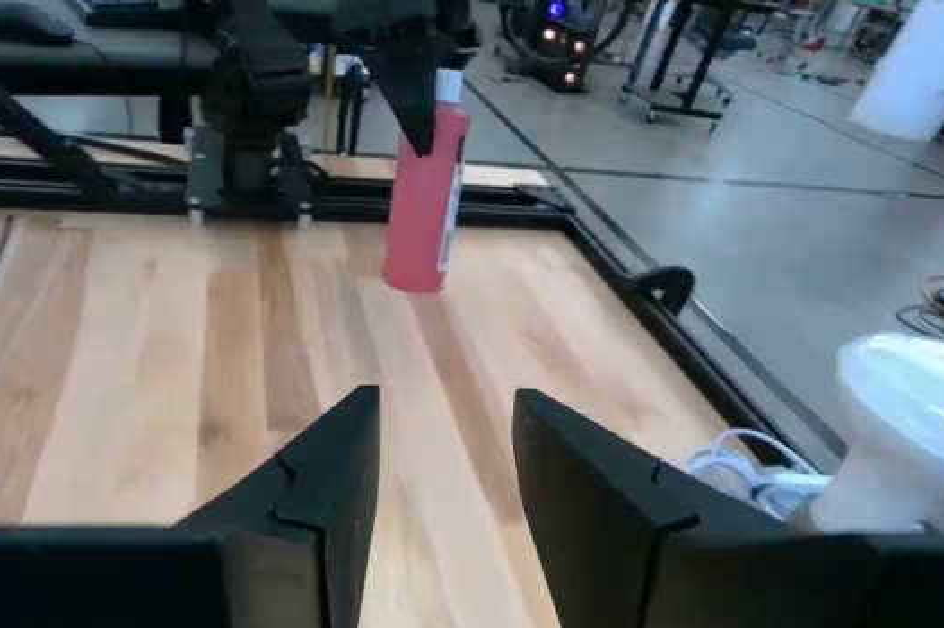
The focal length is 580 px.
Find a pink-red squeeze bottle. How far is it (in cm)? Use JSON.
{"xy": [426, 182], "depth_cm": 42.9}
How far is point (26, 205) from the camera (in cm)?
55.1
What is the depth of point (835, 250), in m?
3.099
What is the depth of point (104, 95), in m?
0.798
